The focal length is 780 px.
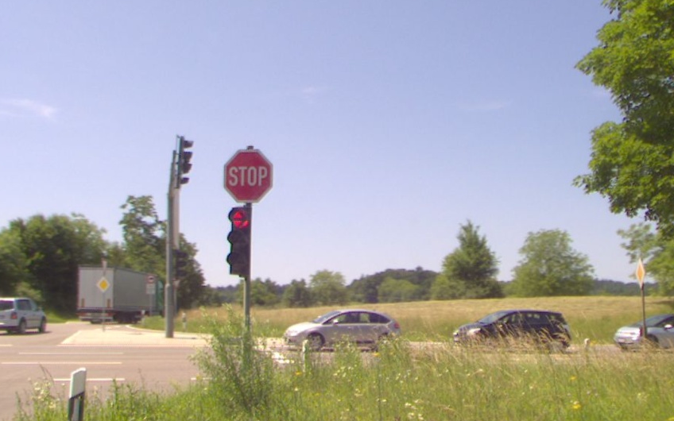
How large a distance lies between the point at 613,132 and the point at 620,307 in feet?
115

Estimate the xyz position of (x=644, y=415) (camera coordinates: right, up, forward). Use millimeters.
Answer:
(3089, -1980, 7621)

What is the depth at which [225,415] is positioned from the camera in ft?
27.6

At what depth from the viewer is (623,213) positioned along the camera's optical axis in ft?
56.1

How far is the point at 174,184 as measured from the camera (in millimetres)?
29119

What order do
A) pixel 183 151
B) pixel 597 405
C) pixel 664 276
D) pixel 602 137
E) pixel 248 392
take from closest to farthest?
pixel 597 405
pixel 248 392
pixel 602 137
pixel 183 151
pixel 664 276

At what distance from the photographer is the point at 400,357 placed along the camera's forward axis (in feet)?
39.9

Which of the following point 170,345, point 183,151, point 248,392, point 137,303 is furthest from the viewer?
point 137,303

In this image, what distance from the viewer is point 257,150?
1378 centimetres

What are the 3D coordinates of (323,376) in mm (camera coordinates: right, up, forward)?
(-213, -2526, 12150)

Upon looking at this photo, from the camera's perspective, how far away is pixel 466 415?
773 centimetres

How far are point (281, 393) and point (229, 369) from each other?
0.86 m

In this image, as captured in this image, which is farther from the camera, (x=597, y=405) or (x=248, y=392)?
(x=248, y=392)

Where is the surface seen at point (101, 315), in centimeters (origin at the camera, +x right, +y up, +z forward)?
(-1657, -716, 5472)

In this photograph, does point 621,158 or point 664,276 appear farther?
point 664,276

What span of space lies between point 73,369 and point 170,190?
1170 centimetres

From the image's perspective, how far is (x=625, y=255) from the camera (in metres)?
52.3

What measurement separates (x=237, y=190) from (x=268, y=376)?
4.20m

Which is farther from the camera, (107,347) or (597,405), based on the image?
(107,347)

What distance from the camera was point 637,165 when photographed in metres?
14.4

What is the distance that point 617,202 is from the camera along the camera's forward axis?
51.6 feet

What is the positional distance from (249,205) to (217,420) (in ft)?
23.2

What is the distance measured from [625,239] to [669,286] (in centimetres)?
667
